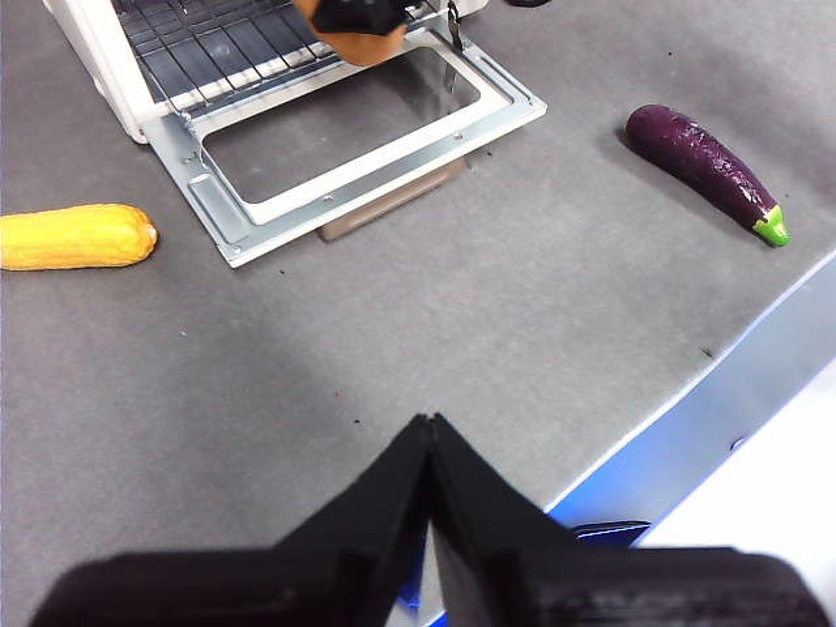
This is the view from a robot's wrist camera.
Vertical direction in the photo, the bumpy yellow vegetable to the potato: up.
The horizontal direction the potato must move in the image to reach the bumpy yellow vegetable is left.
